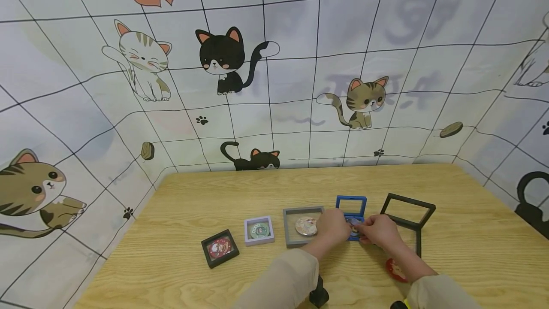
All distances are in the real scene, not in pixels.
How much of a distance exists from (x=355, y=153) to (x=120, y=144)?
691 millimetres

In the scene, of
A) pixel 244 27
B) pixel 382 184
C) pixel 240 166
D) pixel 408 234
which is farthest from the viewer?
pixel 240 166

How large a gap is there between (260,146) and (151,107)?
1.104 feet

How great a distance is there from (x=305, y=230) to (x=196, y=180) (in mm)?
412

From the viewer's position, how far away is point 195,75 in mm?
497

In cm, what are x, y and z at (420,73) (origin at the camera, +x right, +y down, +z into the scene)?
(38.3, -23.2, 52.2)

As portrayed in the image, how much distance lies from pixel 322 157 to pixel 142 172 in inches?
22.40

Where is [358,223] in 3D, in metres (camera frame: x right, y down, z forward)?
(0.205, 0.178, 0.479)

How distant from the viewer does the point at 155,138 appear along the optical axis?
2.073 ft

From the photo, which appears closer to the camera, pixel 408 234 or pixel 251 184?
pixel 408 234

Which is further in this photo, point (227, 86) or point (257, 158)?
point (257, 158)

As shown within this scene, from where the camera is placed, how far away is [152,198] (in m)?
0.648

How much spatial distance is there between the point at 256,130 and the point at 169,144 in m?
0.284

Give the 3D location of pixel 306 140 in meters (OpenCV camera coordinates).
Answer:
(0.113, -0.055, 0.659)

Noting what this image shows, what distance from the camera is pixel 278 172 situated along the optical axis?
2.344ft

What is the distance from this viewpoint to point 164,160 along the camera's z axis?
684mm

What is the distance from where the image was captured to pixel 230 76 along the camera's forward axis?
517mm

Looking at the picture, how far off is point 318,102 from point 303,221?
35.9 centimetres

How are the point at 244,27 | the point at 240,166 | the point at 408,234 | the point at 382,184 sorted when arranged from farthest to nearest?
1. the point at 240,166
2. the point at 382,184
3. the point at 408,234
4. the point at 244,27

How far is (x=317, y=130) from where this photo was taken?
63.4 centimetres

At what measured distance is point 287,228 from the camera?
503 mm

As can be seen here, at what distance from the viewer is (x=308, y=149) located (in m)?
0.684

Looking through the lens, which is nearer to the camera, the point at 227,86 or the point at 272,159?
the point at 227,86
